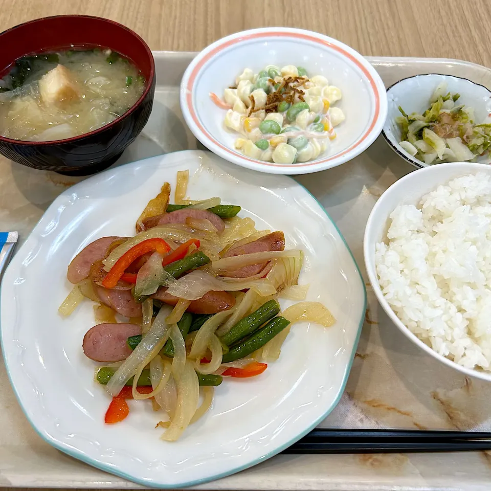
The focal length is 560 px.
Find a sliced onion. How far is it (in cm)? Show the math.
Position in the image: (217, 284)
Edges: (169, 287), (272, 285)
Size in the image = √((272 − 169)² + (287 − 285)²) = 103 px
Physical size ≈ 5.9 cm
Depth = focal length × physical size / size in the image = 560 × 5.9 / 103 = 32.1 cm
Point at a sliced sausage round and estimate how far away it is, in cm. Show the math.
Position in the image: (201, 303)
Edges: (152, 297), (235, 304)
Size in the image = √((235 − 152)² + (304 − 297)²) = 83 px
Physical size ≈ 4.8 cm
Depth = focal length × physical size / size in the image = 560 × 4.8 / 83 = 32.4 cm
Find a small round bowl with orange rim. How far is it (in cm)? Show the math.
Position in the image: (280, 55)
Edges: (181, 83), (385, 101)
Size in the image = √((385 − 181)² + (101 − 83)²) = 205 px
Physical size ≈ 15.3 cm
Depth = focal length × physical size / size in the image = 560 × 15.3 / 205 = 41.8 cm
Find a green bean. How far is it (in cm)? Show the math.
Position in the image: (147, 380)
Edges: (97, 376), (222, 380)
Size in the image = √((222 − 97)² + (380 − 376)²) = 125 px
Physical size ≈ 6.9 cm
Depth = focal length × physical size / size in the image = 560 × 6.9 / 125 = 30.9 cm
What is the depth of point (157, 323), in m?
0.318
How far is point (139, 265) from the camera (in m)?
0.336
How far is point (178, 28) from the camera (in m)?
0.508
